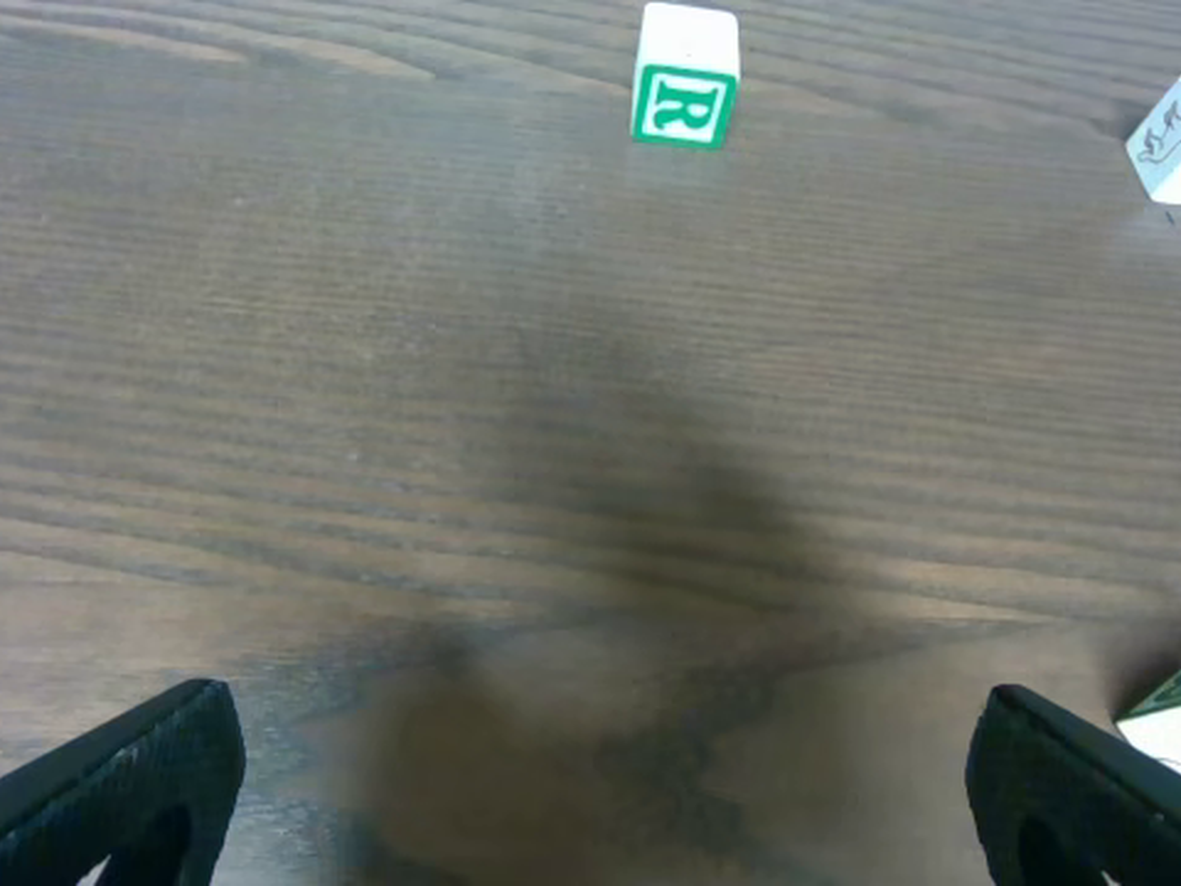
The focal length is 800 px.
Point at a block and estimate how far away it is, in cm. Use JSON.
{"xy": [687, 47], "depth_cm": 24.3}
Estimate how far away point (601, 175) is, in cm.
25.5
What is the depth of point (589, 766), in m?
0.17
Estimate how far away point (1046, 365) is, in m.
0.23
